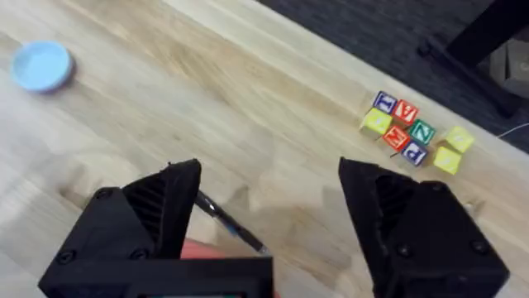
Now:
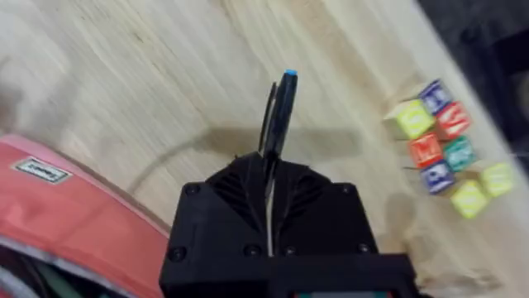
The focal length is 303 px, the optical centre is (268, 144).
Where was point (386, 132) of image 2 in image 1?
[365, 137]
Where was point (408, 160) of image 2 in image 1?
[390, 149]
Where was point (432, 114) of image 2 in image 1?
[388, 113]
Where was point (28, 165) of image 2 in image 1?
hidden
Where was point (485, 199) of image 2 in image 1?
[459, 156]
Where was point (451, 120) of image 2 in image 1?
[403, 112]
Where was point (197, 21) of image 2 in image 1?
[211, 115]
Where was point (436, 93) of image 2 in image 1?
[384, 99]
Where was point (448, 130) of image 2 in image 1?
[405, 119]
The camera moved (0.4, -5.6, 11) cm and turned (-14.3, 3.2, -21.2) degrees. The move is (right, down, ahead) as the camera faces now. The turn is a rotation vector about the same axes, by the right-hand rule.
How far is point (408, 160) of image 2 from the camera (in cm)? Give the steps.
Match in image 1: (390, 149)
Lens distortion: small
With the camera's turn undone = (390, 149) rotated by (14.3, -3.2, 21.2) degrees = (376, 115)
Parallax in y = 115 − 160 = -45 px
Pixels from centre = 115 − 144 = -29 px
Depth = (focal length × move down − pixels from centre × move ahead) / parallax = (303 × (-5.6) − (-29) × 11) / (-45) = (-1696.8 − (-319)) / (-45) = -1377.8 / (-45) = 30.6 cm
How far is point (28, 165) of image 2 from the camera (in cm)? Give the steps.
Match in image 1: hidden, so can't triangulate
Estimated depth ≈ 23.9 cm
